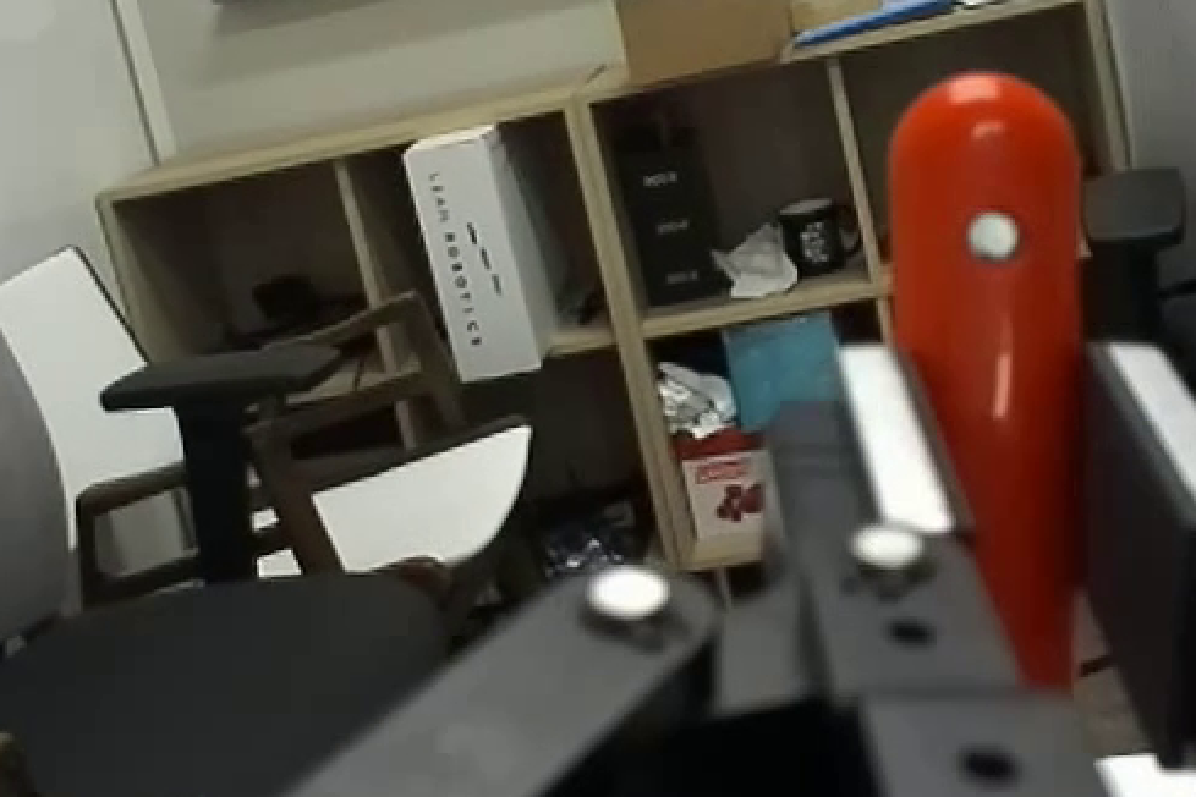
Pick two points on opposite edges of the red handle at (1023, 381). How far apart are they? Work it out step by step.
Real size ~ 1.4 cm
Opposite edges: (923, 381), (1079, 381)
Size in pixels = 1079 - 923 = 156 px
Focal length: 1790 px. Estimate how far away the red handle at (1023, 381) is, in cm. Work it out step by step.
Depth = focal length * real size / size in pixels = 1790 * 1.4 / 156 = 16.1 cm
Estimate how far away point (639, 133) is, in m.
2.93
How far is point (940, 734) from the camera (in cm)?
10.0
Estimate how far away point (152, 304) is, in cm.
287.5
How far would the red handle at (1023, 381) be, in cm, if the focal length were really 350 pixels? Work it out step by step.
Depth = focal length * real size / size in pixels = 350 * 1.4 / 156 = 3.1 cm
